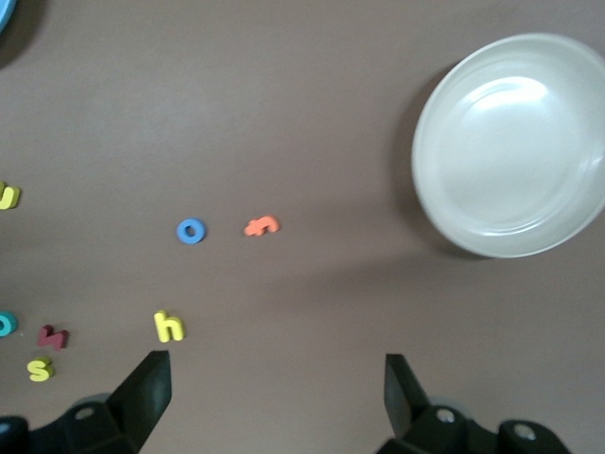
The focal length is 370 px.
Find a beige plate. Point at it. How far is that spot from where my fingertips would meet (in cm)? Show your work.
Where the fingertips would meet: at (280, 361), depth ≈ 16.4 cm
Beige plate: at (510, 142), depth ≈ 34.8 cm
Ahead = object depth - fingertip depth = 34.8 - 16.4 = 18.4 cm
Right of the fingertips ≈ 20.9 cm
Down from the fingertips ≈ -14.2 cm
Distance = sqrt(ahead^2 + right^2 + down^2) = sqrt(18.4^2 + 20.9^2 + (-14.2)^2) = 31.3 cm
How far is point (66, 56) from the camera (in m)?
0.330
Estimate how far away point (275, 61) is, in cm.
33.4
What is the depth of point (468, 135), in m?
0.346
